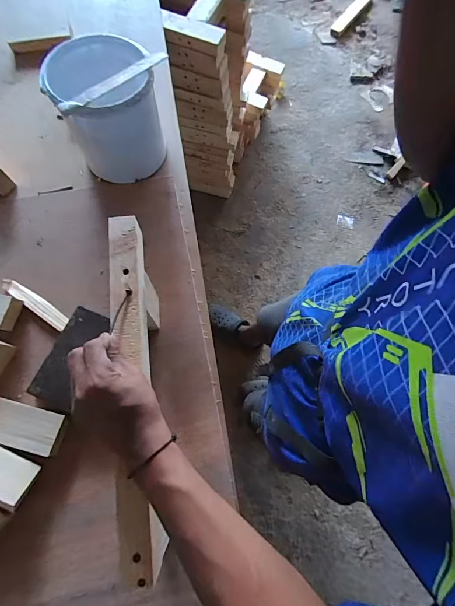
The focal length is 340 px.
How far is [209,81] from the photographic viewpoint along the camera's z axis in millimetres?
1006

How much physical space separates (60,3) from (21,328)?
0.93 meters

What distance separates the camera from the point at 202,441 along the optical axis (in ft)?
1.93

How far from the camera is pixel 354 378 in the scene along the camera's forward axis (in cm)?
27.9

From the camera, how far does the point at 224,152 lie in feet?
4.36

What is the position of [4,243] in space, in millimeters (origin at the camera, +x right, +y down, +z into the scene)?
(-439, -120, 679)

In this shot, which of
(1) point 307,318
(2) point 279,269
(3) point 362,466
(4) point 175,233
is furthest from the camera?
(2) point 279,269

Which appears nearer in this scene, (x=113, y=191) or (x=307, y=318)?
(x=307, y=318)

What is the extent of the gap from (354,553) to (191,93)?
1.72 m

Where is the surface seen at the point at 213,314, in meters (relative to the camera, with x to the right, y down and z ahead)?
(-0.058, 0.043, 1.414)

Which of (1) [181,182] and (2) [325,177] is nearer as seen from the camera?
(1) [181,182]

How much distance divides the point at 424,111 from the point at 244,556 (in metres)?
0.44

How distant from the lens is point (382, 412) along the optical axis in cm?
23.6

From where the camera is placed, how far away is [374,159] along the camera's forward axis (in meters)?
1.72

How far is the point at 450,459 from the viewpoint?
0.590 feet

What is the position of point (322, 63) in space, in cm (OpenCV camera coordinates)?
(55.1, -139.7, 188.4)

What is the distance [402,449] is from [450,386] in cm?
5.8

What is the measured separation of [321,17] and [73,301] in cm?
216.2

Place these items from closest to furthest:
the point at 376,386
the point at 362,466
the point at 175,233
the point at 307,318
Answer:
the point at 376,386
the point at 362,466
the point at 307,318
the point at 175,233

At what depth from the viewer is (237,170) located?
164.5cm

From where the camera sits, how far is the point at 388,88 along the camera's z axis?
1859 mm

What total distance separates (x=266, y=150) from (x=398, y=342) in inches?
64.64

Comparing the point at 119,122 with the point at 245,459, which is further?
the point at 245,459
